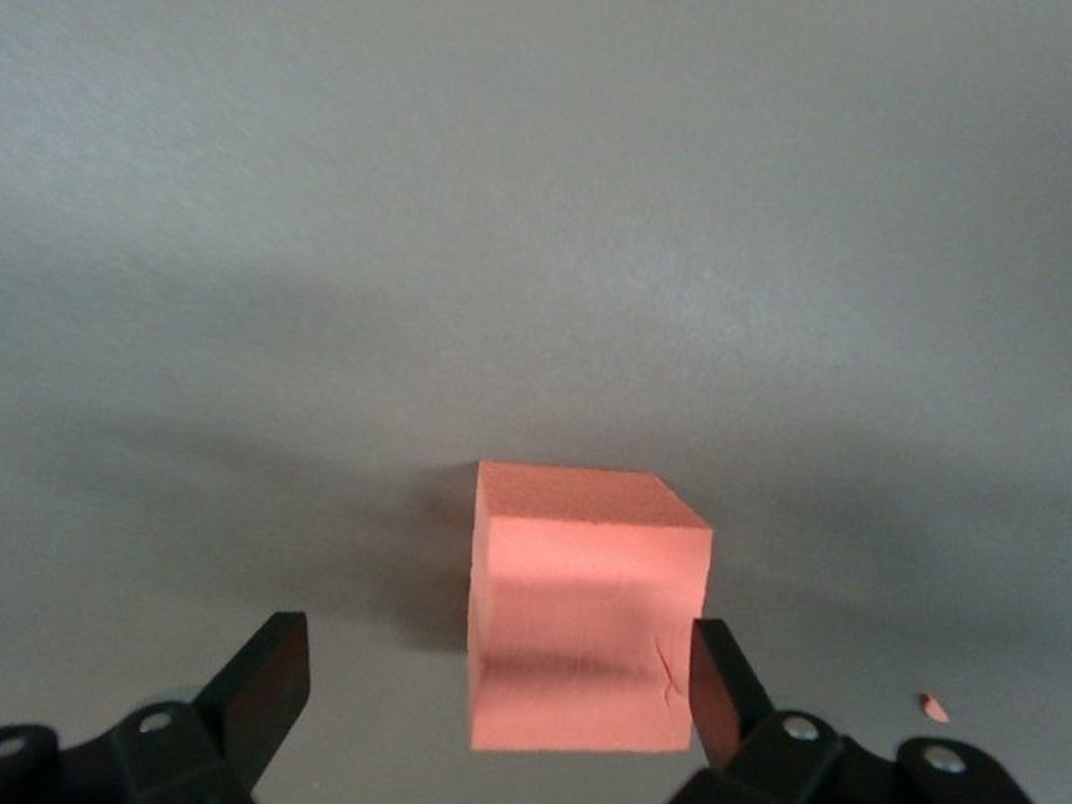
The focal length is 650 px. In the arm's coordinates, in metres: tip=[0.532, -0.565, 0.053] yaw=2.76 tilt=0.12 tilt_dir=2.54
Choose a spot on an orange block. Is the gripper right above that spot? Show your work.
Orange block: pixel (585, 612)
Where the gripper would land: (500, 654)
Gap right in the picture ≈ 0.021 m
Gap up in the picture ≈ 0.013 m
Picture right, in the arm's axes = (cos(yaw), sin(yaw)) = (cos(2.76), sin(2.76)) = (-0.928, 0.372)
Picture up, in the arm's axes = (-sin(yaw), cos(yaw)) = (-0.372, -0.928)
Move = gap right · picture right + gap up · picture up = 0.021 · (-0.928, 0.372) + 0.013 · (-0.372, -0.928) = (-0.024, -0.004) m
New position = tip + move = (0.532, -0.565) + (-0.024, -0.004) = (0.508, -0.569) m
Distance to move = √((-0.024)² + (-0.004)²) = 0.024 m
Lined up (within 0.02 m)? 0.024 ≥ 0.02, so no
